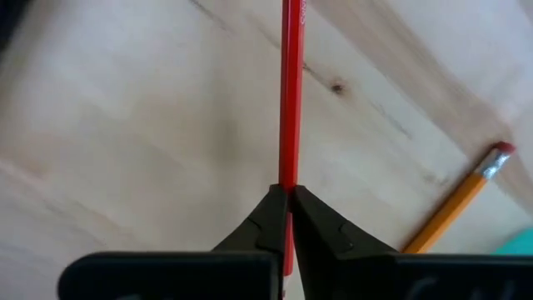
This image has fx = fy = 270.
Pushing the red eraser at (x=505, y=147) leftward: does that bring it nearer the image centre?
yes
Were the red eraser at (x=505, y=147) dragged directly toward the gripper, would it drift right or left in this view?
left
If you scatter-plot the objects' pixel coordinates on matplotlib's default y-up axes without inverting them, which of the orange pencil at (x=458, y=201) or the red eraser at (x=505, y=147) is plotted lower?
the red eraser
